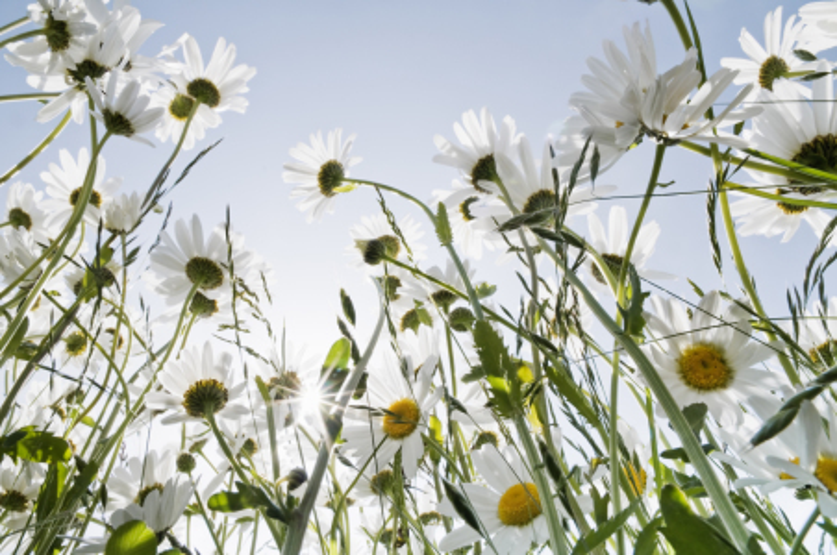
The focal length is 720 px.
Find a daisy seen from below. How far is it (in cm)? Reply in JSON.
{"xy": [606, 95], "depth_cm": 20.9}
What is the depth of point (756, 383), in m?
0.222
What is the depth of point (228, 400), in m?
0.303
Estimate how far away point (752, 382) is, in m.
0.222
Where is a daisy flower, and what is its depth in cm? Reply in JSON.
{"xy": [674, 110], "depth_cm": 18.0}
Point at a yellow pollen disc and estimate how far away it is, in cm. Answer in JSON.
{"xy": [704, 367], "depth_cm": 22.4}
